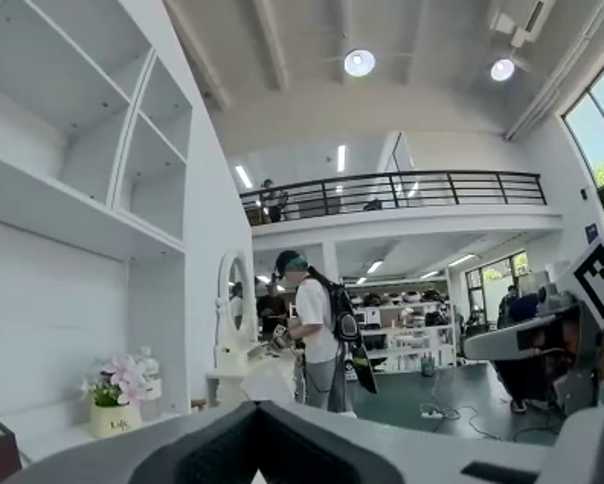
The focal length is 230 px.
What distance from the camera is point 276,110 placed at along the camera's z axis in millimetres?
5427

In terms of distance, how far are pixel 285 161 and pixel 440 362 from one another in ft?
18.047

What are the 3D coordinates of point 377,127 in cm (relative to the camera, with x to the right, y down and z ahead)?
(180.5, -269.5, 538.9)

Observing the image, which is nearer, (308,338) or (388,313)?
(308,338)

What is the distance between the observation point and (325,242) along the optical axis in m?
4.232

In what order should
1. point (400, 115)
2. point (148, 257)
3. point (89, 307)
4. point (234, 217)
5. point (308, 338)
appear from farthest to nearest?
1. point (400, 115)
2. point (234, 217)
3. point (308, 338)
4. point (148, 257)
5. point (89, 307)

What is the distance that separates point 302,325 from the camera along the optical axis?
1480 mm

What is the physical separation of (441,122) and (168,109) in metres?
6.409

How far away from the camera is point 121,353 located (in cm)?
54.2

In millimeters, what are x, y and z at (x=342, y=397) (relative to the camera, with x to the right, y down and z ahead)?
(315, 1027, 1353)

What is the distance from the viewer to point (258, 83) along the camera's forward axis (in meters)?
5.345

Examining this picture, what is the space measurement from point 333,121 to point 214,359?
5.655 metres

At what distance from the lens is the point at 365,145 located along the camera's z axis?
19.231 feet

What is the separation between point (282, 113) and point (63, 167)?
575.0 cm

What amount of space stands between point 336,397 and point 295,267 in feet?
3.175

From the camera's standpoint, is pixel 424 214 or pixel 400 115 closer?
pixel 424 214

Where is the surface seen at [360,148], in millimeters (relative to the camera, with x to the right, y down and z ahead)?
(1497, -2341, 5877)

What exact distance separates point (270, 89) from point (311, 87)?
97.8 cm

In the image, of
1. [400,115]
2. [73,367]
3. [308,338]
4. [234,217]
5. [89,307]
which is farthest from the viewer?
[400,115]

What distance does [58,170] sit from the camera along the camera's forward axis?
43.0cm

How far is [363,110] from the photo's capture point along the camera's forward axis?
5358 millimetres

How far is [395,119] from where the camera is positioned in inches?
210.70
